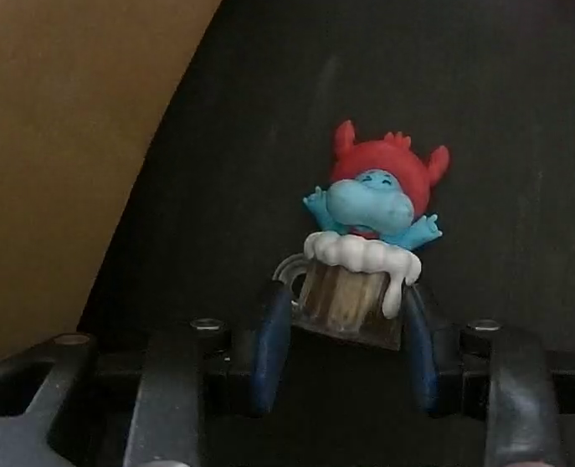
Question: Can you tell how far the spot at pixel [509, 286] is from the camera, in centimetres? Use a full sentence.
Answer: From the viewpoint of this photo, the spot at pixel [509, 286] is 16.0 centimetres away.

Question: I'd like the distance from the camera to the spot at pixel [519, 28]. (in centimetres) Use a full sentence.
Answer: The spot at pixel [519, 28] lies at roughly 17.3 centimetres from the camera.

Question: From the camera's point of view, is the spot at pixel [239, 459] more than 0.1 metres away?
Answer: Yes

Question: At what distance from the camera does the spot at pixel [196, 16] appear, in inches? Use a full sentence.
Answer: The spot at pixel [196, 16] sits 6.3 inches from the camera.

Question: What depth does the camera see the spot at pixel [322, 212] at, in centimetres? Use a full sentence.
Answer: The distance between the lens and the spot at pixel [322, 212] is 14.1 centimetres.

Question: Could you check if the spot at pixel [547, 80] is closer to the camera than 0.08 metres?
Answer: No

